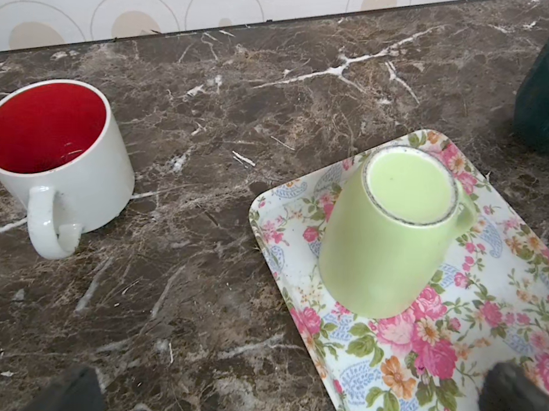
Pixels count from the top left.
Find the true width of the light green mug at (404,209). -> about 2.9 inches
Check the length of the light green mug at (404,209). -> about 4.6 inches
